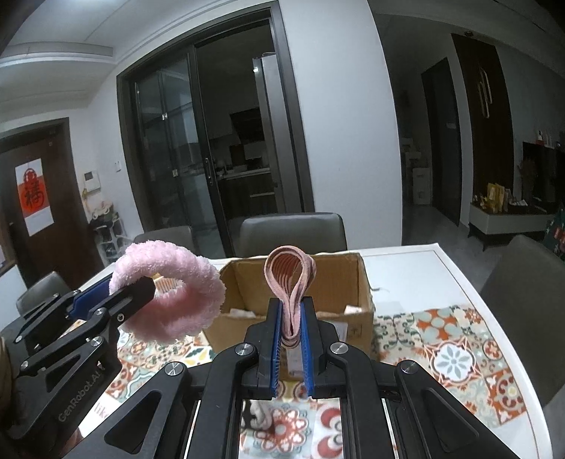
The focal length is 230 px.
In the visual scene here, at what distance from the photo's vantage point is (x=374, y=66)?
42.04 inches

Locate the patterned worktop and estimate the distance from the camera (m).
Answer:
[455, 356], 0.256 m

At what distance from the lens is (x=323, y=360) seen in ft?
0.230

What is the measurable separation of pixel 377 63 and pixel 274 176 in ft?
3.658

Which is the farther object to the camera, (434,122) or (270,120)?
(434,122)

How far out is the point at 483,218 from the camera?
1.579 m

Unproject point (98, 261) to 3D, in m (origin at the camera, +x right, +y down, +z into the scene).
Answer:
(-1.868, 0.289, 1.767)

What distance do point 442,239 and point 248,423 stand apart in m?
2.519

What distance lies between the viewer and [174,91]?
147.4 centimetres

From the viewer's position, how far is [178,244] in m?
0.861

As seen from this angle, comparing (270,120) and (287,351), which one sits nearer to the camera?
(287,351)

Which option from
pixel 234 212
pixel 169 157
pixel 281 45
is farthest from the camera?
pixel 234 212

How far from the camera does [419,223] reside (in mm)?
2519

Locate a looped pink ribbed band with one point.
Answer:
(290,280)

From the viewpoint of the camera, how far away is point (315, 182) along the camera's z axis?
143.1cm

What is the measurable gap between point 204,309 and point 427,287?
49.2cm

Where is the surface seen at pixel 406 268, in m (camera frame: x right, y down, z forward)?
(0.321, 0.098, 0.531)

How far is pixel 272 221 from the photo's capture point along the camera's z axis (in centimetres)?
77.8

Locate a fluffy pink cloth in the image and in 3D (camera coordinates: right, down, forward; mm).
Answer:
(181, 303), at (-71, 51, 145)

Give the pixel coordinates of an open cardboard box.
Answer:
(333,285)

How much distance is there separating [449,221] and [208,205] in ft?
9.272
